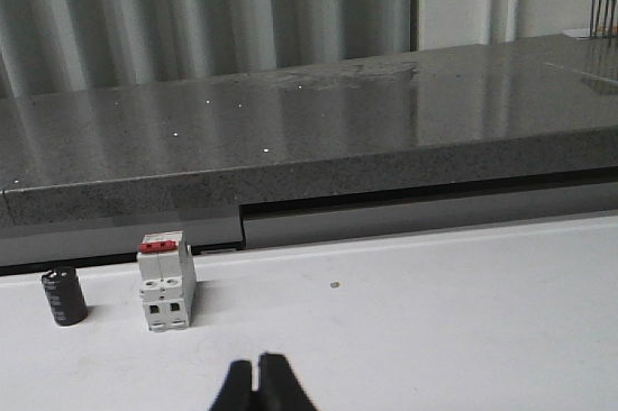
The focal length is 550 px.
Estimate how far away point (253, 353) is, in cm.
43.1
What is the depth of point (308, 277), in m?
0.525
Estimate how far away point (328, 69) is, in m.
0.965
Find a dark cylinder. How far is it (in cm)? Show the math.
Location: (62, 286)
Endpoints: (56, 269), (74, 323)
Size in pixels = sqrt((74 - 56)^2 + (323 - 269)^2) = 57 px
Real size ≈ 5.1 cm
Distance from the camera = focal length * real size / size in pixels = 550 * 5.1 / 57 = 49.2 cm
